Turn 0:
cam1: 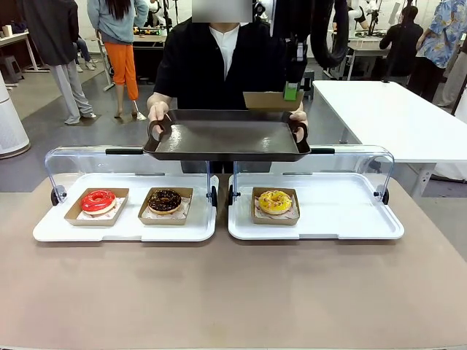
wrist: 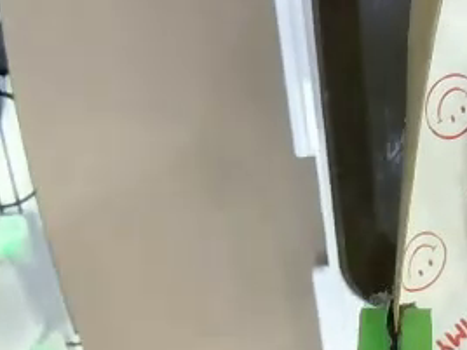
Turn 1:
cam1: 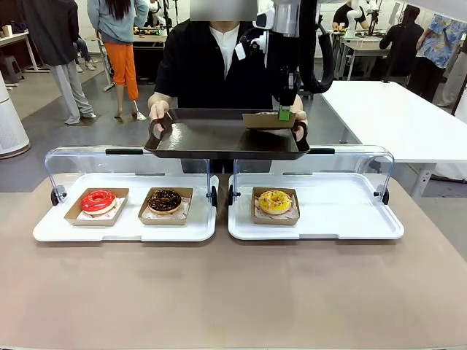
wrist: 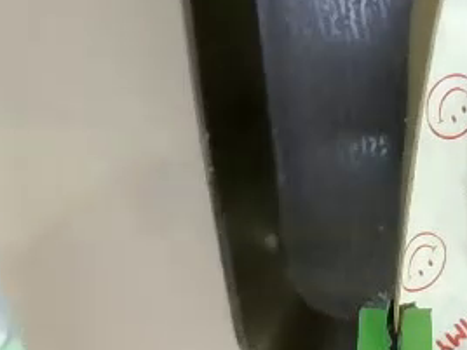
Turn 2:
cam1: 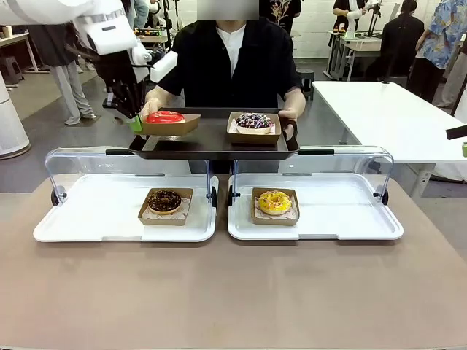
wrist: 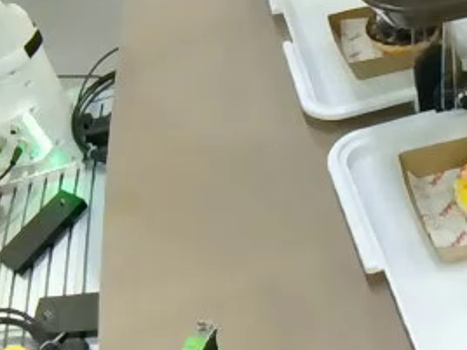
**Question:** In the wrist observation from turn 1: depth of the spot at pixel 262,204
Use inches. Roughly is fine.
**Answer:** roughly 10 in

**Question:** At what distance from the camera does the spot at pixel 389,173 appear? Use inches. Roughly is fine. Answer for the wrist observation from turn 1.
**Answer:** roughly 10 in

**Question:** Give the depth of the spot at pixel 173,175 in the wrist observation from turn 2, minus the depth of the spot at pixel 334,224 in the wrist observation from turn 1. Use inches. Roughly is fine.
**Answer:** 18 in

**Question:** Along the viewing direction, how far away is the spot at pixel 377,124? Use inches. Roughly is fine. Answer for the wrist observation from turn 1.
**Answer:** roughly 9 in

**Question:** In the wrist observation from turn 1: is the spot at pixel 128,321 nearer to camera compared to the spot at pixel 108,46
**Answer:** no

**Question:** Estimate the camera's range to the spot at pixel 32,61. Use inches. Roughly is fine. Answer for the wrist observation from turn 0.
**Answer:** roughly 21 in

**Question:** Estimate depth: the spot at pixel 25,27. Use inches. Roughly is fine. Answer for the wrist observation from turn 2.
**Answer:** roughly 38 in

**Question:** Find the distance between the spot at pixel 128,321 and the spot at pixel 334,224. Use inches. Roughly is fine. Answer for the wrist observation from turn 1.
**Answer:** roughly 13 in

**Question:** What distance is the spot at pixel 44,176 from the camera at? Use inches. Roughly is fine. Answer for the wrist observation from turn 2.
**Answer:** roughly 40 in

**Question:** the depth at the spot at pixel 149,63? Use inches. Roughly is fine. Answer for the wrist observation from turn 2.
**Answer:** roughly 36 in

